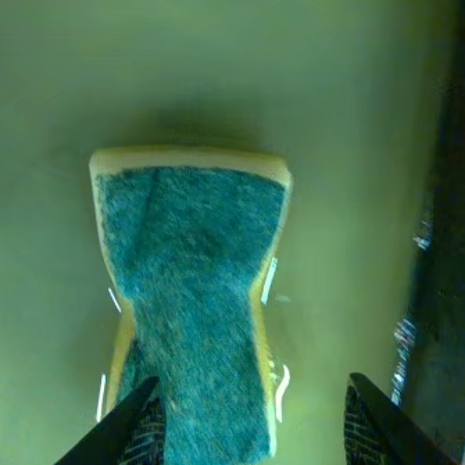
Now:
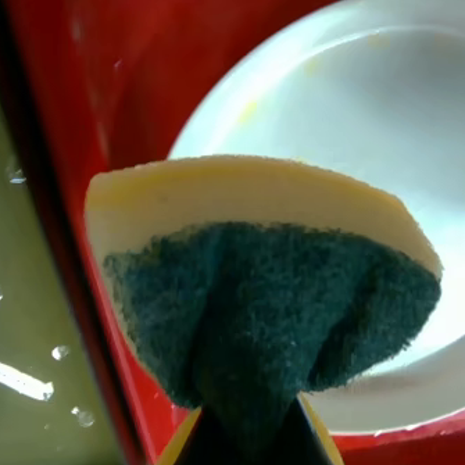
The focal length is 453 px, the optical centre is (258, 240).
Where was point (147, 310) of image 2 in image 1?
on the gripper
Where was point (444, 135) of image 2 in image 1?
out of view
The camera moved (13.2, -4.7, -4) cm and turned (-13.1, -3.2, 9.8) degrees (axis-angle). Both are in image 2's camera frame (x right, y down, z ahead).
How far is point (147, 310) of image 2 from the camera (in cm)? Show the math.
Same point in image 1: it moves with the camera, so can't triangulate
Depth by eye ≈ 7.4 cm
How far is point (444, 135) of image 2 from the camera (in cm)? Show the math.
Same point in image 1: out of view, so can't triangulate
Depth by eye ≈ 17.8 cm
